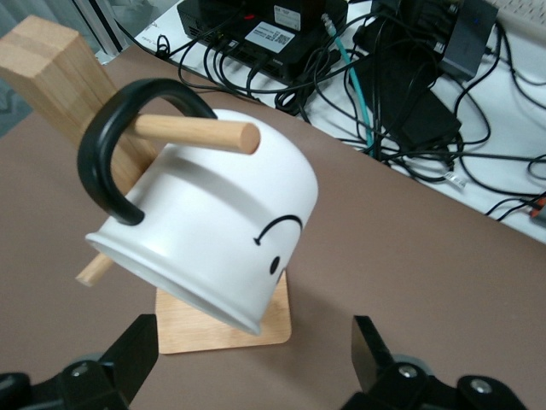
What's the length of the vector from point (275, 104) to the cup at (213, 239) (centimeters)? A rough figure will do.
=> 44 cm
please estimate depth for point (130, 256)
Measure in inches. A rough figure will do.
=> 5 in
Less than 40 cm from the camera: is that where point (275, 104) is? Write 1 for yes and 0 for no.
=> 0
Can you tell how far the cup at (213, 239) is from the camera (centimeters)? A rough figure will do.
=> 13 cm
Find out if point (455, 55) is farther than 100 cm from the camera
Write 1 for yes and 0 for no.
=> 0
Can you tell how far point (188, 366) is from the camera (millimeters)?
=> 376 mm
